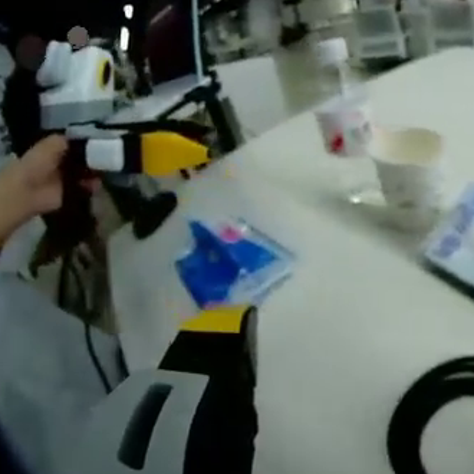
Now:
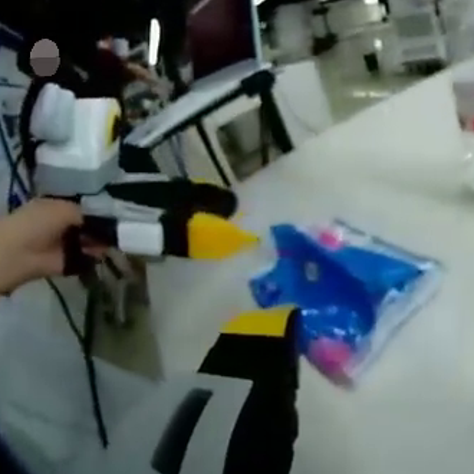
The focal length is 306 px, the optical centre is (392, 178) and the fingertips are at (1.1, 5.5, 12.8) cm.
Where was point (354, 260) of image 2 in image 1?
[239, 250]
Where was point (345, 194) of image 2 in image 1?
[252, 197]
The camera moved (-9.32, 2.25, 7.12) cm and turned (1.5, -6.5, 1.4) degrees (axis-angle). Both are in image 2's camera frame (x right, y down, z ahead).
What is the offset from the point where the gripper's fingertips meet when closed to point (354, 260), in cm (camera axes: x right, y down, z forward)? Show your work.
Same point in image 1: (239, 250)
Lens distortion: too large to triangulate
Depth by eye ~ 21.2 cm
Right of the camera ~ -2.7 cm
Down from the camera ~ 5.9 cm
Offset = (right, down, depth) - fingertips = (-2.7, 5.9, 21.2) - (1.1, 5.5, 12.8) = (-3.8, 0.4, 8.4) cm
Would the fingertips close on that exact spot? no
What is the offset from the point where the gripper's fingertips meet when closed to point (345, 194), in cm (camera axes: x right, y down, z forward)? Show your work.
Same point in image 1: (252, 197)
Lens distortion: too large to triangulate
Depth by eye ~ 33.7 cm
Right of the camera = (x - centre x) * depth / focal length = (345 - 392) * 33.7 / 306 = -5.2 cm
Down from the camera = (y - centre y) * depth / focal length = (194 - 178) * 33.7 / 306 = 1.8 cm
Offset = (right, down, depth) - fingertips = (-5.2, 1.8, 33.7) - (1.1, 5.5, 12.8) = (-6.3, -3.7, 20.9) cm
Would the fingertips close on that exact spot? no
